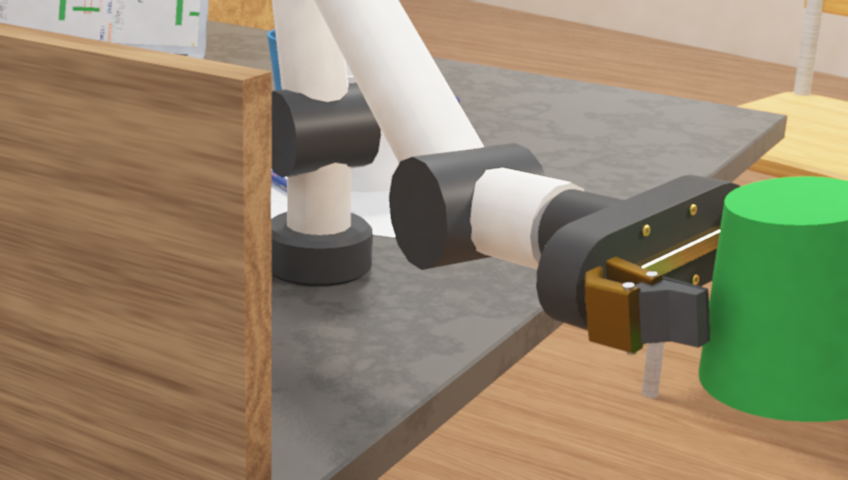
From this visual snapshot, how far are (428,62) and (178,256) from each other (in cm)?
24.0

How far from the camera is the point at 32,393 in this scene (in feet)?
2.105

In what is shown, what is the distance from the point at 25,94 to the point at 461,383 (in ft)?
1.108

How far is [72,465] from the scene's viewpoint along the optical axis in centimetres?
64.2

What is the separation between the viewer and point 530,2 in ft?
17.803

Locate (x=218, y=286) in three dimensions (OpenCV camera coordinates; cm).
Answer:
(-9.0, 2.0, 55.7)

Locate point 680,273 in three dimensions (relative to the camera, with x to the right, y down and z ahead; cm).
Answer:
(12.1, 1.6, 60.3)

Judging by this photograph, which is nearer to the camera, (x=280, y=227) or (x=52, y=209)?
(x=52, y=209)

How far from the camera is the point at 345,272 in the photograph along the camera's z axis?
914 millimetres

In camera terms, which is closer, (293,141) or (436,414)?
(436,414)

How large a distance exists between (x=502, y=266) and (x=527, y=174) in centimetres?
31.0

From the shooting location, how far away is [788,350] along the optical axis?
1.682 ft

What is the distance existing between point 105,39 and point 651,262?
3.682 ft

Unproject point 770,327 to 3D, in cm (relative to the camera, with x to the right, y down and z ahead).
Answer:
(14.0, 3.5, 51.4)

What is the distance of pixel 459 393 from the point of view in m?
0.800

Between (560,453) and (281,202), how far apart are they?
983mm

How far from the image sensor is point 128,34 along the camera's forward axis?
1.554 meters

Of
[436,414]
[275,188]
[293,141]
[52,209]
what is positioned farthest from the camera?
[275,188]

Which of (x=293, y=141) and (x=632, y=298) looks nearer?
(x=632, y=298)

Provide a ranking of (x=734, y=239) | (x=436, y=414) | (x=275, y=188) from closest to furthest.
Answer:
(x=734, y=239)
(x=436, y=414)
(x=275, y=188)

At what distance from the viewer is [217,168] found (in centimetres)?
53.8

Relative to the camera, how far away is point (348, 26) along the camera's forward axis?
770 millimetres

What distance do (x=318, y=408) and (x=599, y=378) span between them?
1.493 metres
